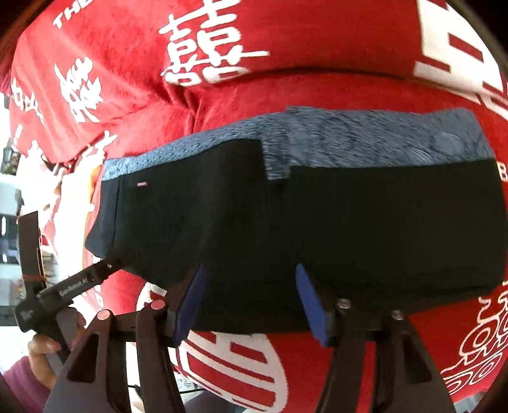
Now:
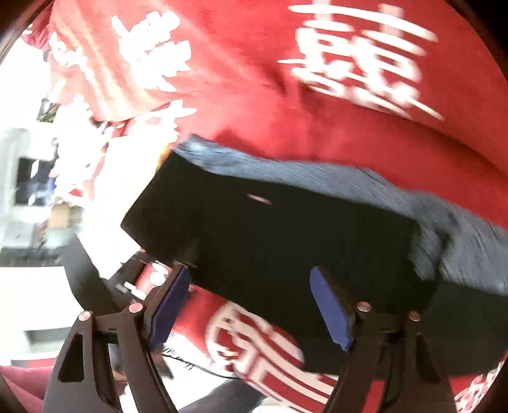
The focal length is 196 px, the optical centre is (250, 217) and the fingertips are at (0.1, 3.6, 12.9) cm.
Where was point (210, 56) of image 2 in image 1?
[114, 85]
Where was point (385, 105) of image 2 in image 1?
[227, 71]
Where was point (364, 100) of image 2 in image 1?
[212, 75]
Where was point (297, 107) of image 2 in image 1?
[179, 106]
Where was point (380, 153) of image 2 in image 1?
[237, 110]
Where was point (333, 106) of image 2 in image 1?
[202, 94]
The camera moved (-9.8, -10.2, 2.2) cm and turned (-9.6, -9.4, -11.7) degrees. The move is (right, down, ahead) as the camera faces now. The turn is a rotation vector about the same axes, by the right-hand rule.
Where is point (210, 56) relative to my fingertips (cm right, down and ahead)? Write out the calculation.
Match in image 1: (114, 85)
Lens distortion: too large to triangulate
Depth by eye ≈ 19.2 cm
Right of the camera ≈ -5.3 cm
Down from the camera ≈ -21.6 cm
Offset = (right, down, depth) - fingertips = (-5.3, -21.6, 19.2) - (0.1, 3.6, 12.9) = (-5.4, -25.2, 6.3) cm
Between the fingers? no
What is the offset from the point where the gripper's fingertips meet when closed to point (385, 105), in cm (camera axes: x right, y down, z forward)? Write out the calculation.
Match in image 1: (227, 71)
Lens distortion: too large to triangulate
Depth by eye ≈ 14.4 cm
Right of the camera ≈ 14.3 cm
Down from the camera ≈ -11.8 cm
Offset = (right, down, depth) - fingertips = (14.3, -11.8, 14.4) - (0.1, 3.6, 12.9) = (14.2, -15.4, 1.5) cm
Between the fingers? no
